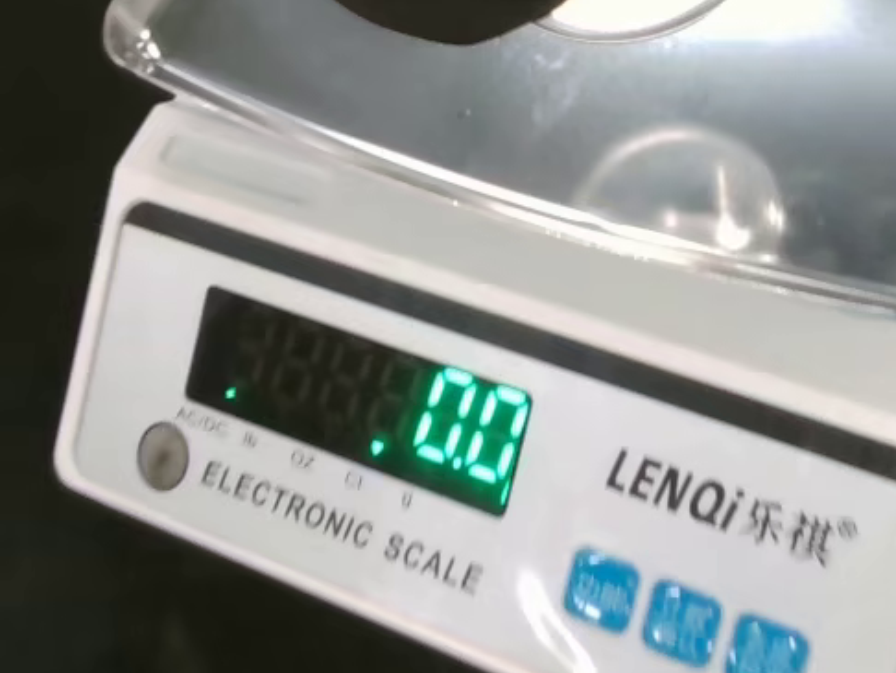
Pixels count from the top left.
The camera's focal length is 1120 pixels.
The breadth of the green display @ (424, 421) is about 2.4 cm.
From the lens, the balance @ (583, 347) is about 21.3 cm away.
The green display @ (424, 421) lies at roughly 22.4 cm from the camera.
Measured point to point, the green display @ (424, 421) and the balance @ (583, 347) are 3.7 cm apart.
